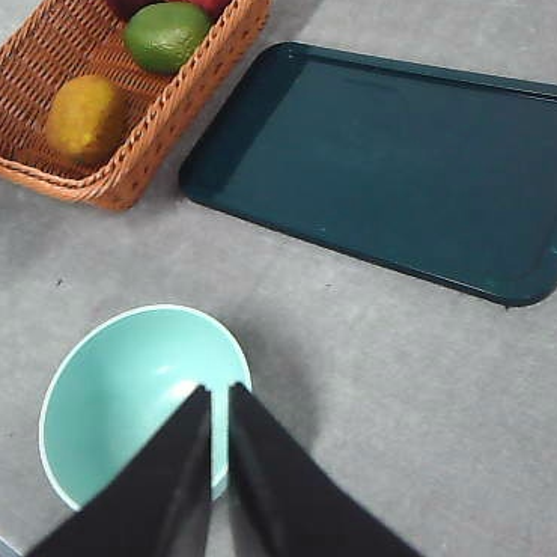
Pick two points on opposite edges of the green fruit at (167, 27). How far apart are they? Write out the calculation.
True size ≈ 6.2 cm
Opposite edges: (138, 63), (188, 3)
Apparent size = √((188 − 138)² + (63 − 3)²) = 78 px
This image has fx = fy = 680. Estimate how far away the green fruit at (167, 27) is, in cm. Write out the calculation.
Distance from the camera = focal length × true size ÷ apparent size = 680 × 6.2 ÷ 78 = 54.1 cm
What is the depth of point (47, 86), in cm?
59.7
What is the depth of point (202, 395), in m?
0.117
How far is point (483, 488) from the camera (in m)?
0.340
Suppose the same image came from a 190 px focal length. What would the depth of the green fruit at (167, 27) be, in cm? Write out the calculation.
Distance from the camera = focal length × true size ÷ apparent size = 190 × 6.2 ÷ 78 = 15.1 cm
